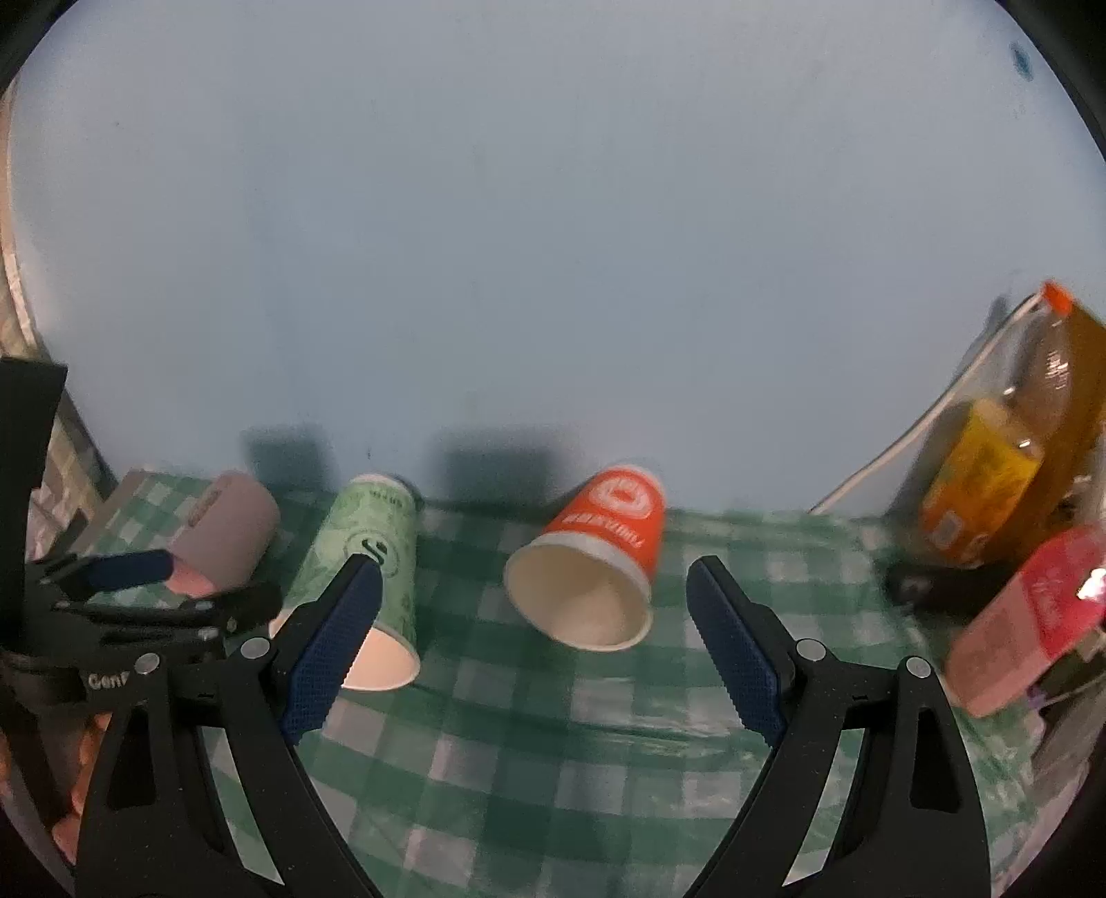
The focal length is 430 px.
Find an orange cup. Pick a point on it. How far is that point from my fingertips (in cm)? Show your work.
Where the fingertips would meet: pixel (541, 567), depth ≈ 12.9 cm
Orange cup: pixel (581, 581), depth ≈ 27.4 cm
Forward = object depth - fingertip depth = 27.4 - 12.9 = 14.5 cm
Right of the fingertips ≈ 2.8 cm
Down from the fingertips ≈ 5.1 cm
Total distance = √(forward² + right² + down²) = √(14.5² + 2.8² + 5.1²) = 15.6 cm
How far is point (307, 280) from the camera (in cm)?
23.4
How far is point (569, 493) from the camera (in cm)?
32.5
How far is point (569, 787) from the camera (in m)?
0.172
